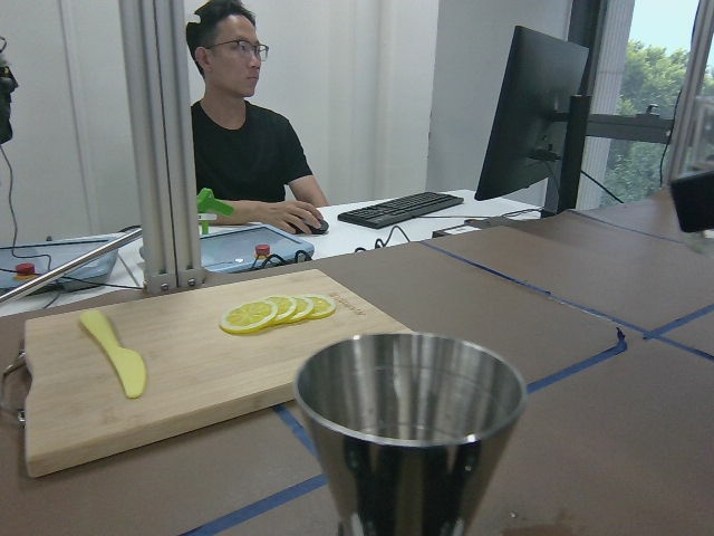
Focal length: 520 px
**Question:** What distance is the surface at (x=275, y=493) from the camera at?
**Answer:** approx. 332 mm

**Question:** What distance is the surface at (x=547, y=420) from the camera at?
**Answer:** approx. 412 mm

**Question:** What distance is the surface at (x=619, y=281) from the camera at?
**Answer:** approx. 713 mm

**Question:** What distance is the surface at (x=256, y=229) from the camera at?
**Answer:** approx. 1197 mm

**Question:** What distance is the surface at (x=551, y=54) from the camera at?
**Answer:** approx. 1041 mm

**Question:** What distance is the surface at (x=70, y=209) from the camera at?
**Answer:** approx. 2276 mm

